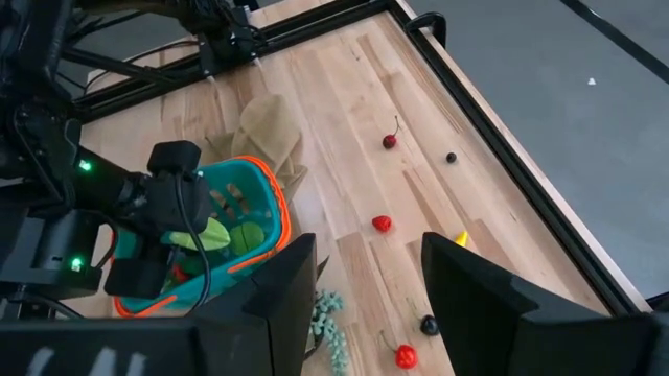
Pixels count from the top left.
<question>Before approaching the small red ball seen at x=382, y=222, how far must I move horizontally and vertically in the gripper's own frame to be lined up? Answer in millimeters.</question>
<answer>47 millimeters right; 159 millimeters down</answer>
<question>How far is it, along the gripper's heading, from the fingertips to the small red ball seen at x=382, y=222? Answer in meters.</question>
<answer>0.336 meters</answer>
